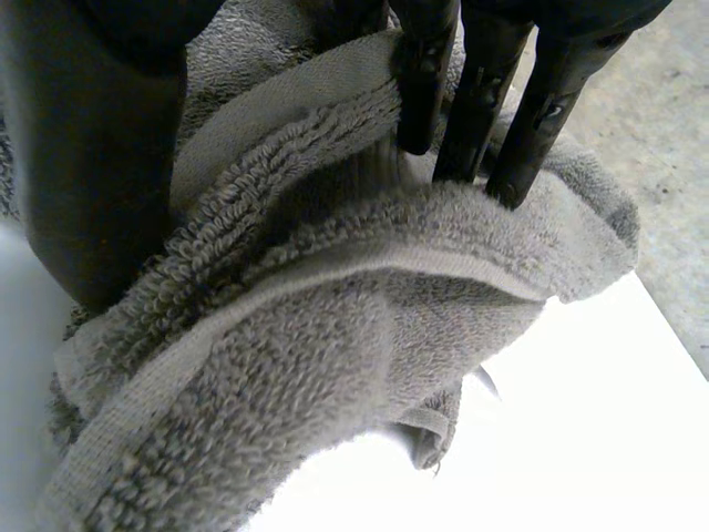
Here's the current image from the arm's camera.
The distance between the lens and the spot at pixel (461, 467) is twelve inches.
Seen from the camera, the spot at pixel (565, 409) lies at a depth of fifteen inches.
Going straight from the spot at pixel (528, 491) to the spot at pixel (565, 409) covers four inches.
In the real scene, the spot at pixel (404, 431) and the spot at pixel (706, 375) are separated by nineteen inches, point to point.
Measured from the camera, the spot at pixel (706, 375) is twenty-one inches away.
